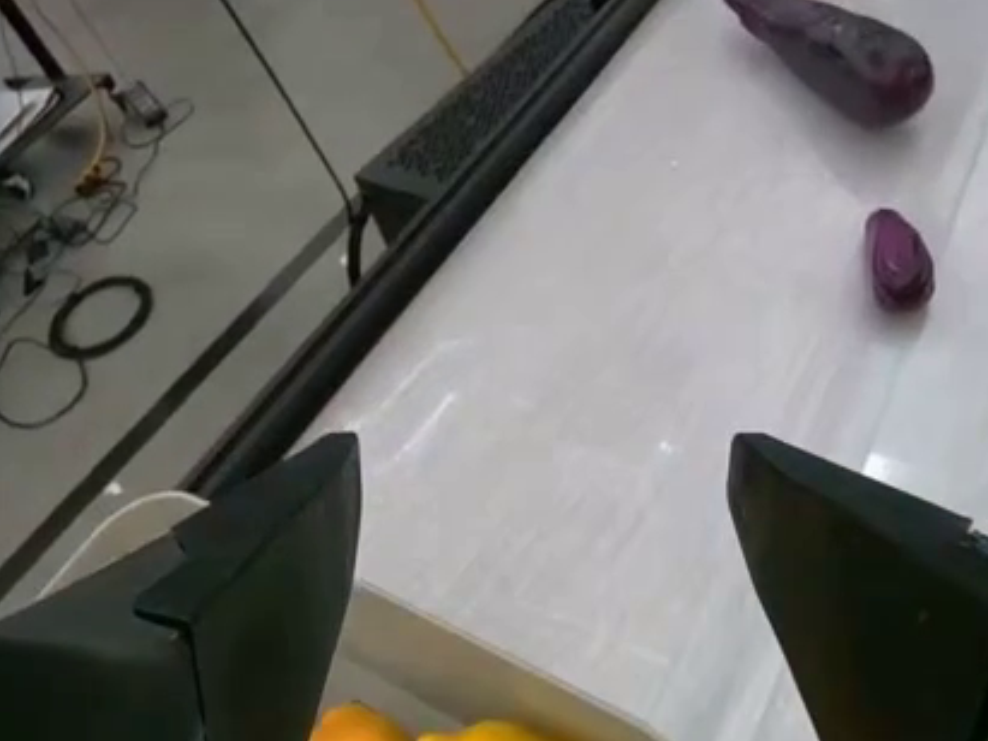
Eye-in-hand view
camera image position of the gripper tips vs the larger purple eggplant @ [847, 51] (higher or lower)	lower
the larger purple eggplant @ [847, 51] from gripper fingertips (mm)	365
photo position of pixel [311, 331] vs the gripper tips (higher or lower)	higher
